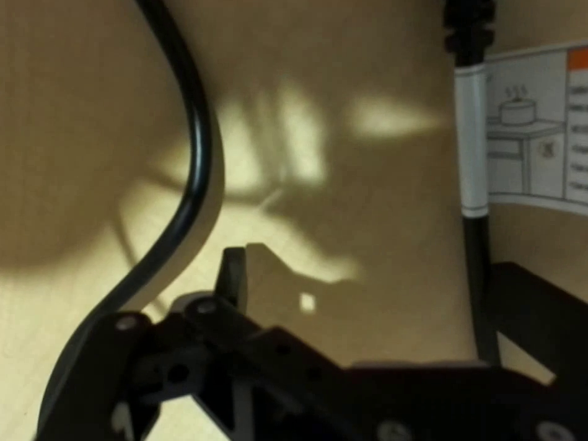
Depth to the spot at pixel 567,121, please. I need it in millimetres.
127 millimetres
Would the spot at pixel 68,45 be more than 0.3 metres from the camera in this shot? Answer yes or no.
no
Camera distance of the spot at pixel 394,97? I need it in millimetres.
145 millimetres
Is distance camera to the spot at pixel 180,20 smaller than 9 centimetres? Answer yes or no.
no
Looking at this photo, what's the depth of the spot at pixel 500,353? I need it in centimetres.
17.0 centimetres
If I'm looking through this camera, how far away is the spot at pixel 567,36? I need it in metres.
0.130 metres
